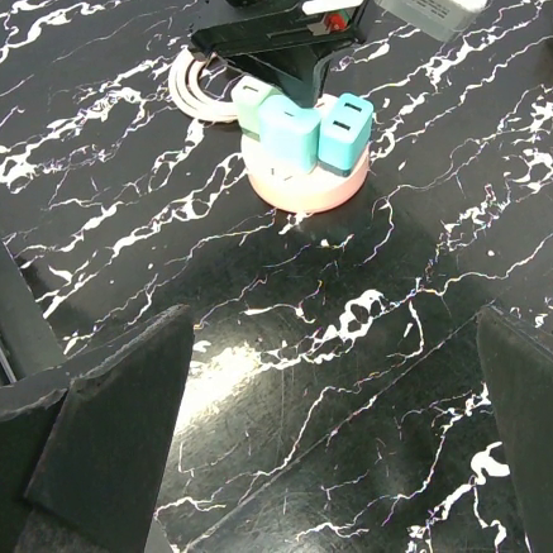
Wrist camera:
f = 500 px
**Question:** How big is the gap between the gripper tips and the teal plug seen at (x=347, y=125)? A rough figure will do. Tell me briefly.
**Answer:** The teal plug seen at (x=347, y=125) is 216 mm away.

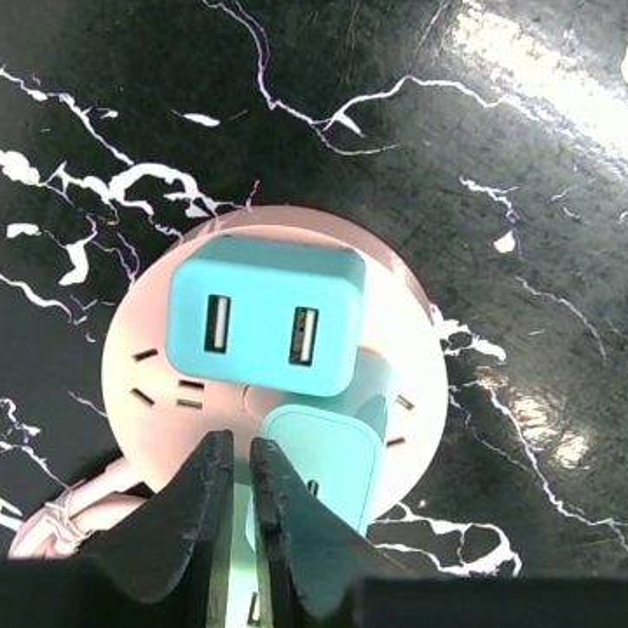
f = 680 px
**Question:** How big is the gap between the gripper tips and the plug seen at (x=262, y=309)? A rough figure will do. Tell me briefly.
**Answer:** The plug seen at (x=262, y=309) is 33 mm away.

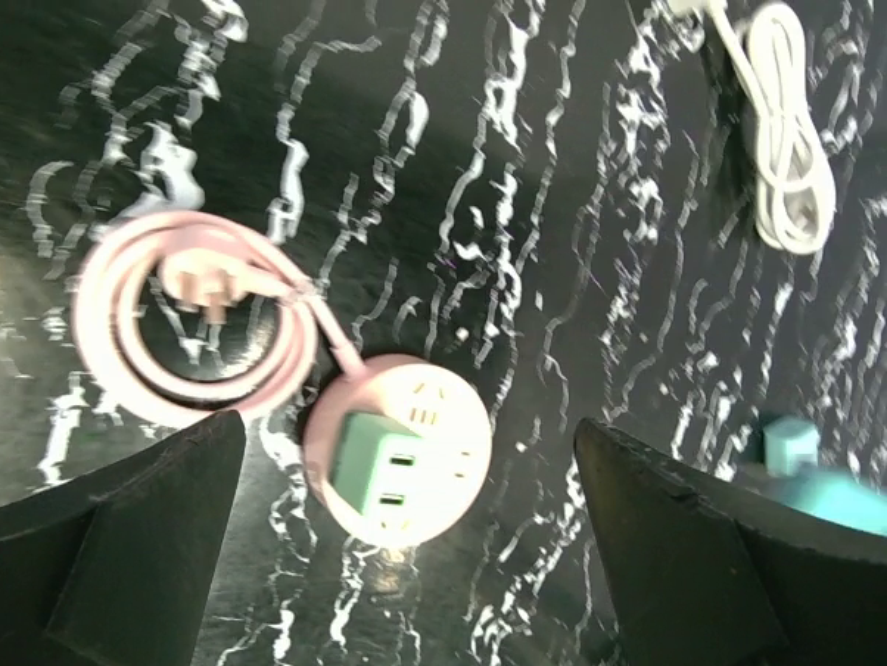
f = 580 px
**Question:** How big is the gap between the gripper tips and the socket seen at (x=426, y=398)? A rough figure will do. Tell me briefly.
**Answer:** The socket seen at (x=426, y=398) is 153 mm away.

